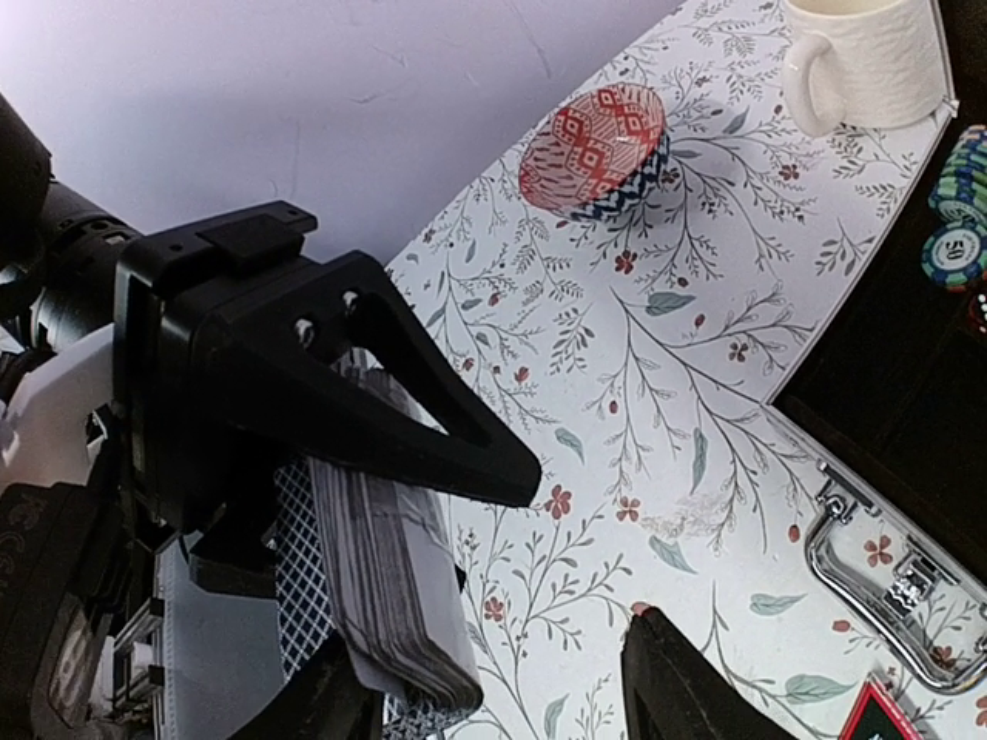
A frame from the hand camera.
In gripper coordinates, the offset from the fingertips to the metal handle at <885, 609> is sixteen centimetres right, seven centimetres down and four centimetres forward.
Relative to the end effector, the cream mug at <865, 60> falls on the right.
Counting only the direction the gripper points, the cream mug at <865, 60> is ahead of the jaw tips by twenty centimetres.
